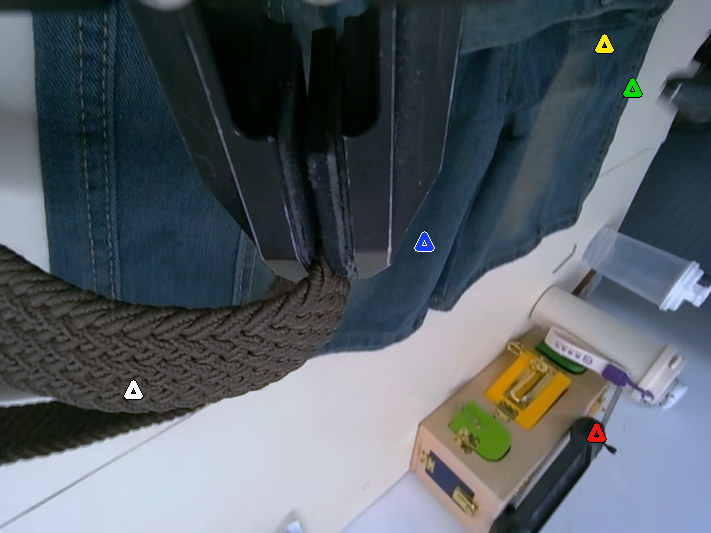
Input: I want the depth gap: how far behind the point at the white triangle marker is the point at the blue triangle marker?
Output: 22.9 cm, approximately.
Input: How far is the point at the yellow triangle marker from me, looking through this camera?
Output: It's about 36.0 cm away.
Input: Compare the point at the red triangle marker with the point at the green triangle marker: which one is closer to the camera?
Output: It's the point at the green triangle marker.
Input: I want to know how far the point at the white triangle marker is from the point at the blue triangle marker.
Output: My estimate is 25.0 cm.
